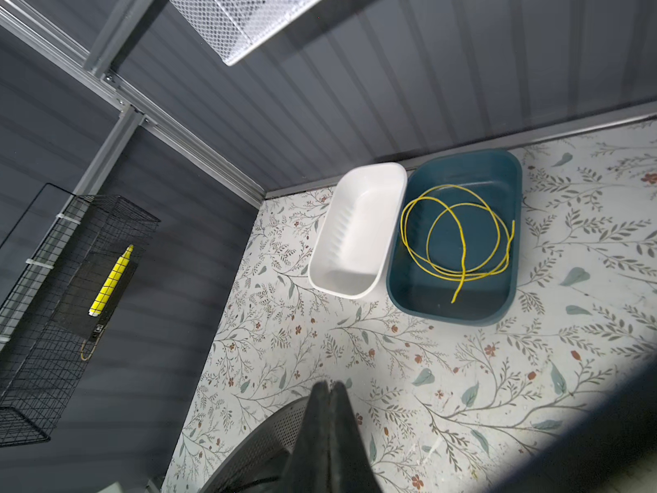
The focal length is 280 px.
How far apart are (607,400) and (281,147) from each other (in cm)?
67.7

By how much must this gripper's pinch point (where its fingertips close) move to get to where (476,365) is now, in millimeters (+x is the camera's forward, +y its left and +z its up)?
(270, -195, -98)

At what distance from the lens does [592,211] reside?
1.160 feet

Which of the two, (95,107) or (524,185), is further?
(95,107)

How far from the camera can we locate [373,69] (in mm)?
438

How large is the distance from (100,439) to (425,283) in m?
0.73

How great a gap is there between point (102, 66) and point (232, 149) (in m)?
0.29

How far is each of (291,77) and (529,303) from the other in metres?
0.50

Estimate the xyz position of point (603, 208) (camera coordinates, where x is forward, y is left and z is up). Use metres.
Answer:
(0.347, -0.350, 0.045)

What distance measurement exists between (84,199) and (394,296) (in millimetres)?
621

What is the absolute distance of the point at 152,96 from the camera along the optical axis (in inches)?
24.75

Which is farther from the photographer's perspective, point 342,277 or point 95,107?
point 95,107

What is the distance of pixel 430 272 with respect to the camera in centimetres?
41.1

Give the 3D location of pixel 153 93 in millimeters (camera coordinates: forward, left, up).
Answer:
(616, 392, 324)

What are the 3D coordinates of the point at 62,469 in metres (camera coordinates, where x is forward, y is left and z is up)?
(0.549, 0.517, -0.407)

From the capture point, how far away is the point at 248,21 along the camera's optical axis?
28.4 cm

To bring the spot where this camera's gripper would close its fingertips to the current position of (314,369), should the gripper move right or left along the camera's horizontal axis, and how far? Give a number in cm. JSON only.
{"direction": "left", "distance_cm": 2.6}

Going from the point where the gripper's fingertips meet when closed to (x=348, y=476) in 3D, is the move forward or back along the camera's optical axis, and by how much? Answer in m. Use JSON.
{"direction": "back", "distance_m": 0.037}

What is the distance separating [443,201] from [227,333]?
57.9 cm

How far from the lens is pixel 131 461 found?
63.6cm

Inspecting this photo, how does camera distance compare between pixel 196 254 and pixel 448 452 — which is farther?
pixel 196 254

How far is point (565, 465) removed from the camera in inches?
11.30

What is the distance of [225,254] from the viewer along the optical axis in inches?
32.45

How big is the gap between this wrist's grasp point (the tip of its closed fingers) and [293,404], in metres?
0.22

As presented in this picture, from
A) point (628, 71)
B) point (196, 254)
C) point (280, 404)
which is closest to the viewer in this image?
point (628, 71)

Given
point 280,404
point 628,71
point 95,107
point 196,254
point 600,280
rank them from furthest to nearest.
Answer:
point 196,254 > point 95,107 > point 280,404 > point 628,71 > point 600,280

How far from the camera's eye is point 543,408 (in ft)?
1.02
